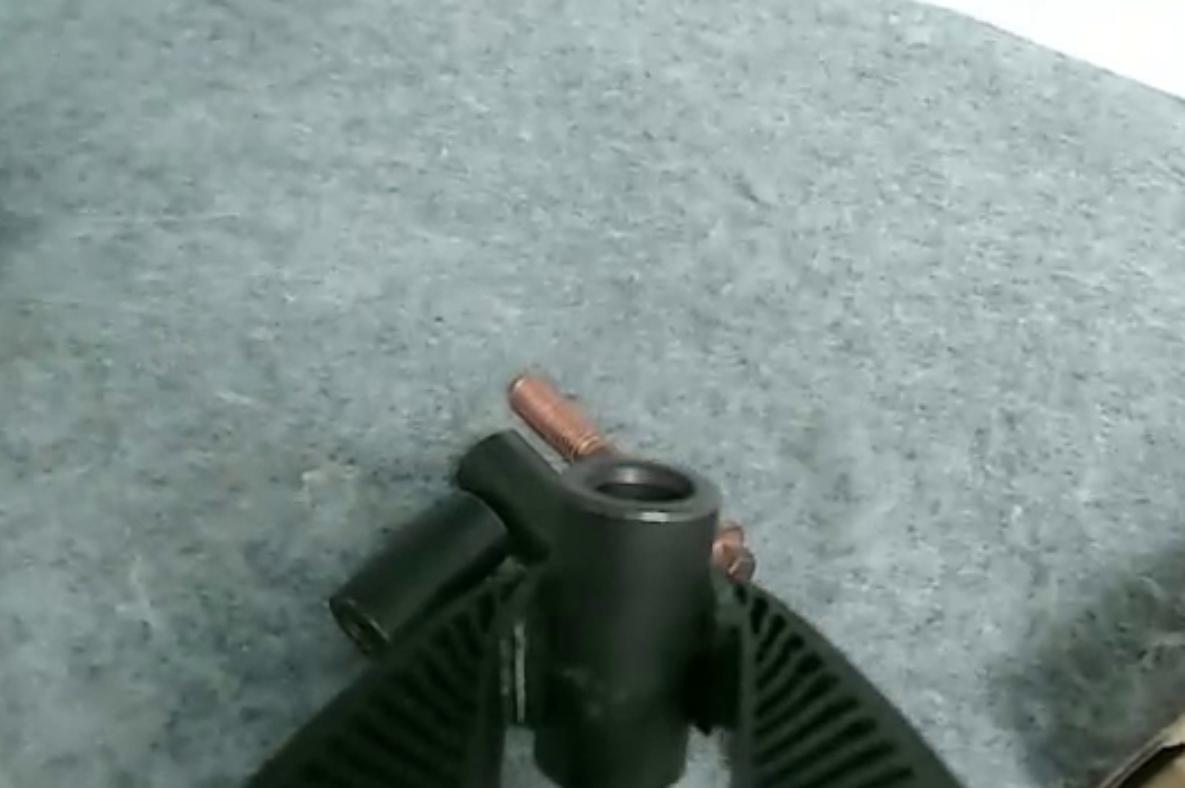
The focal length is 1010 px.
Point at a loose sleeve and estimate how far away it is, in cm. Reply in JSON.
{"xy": [415, 571], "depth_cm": 19.9}
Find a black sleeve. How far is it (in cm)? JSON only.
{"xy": [605, 536], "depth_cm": 11.3}
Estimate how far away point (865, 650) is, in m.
0.214
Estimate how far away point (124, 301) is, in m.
0.249
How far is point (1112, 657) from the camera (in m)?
0.222
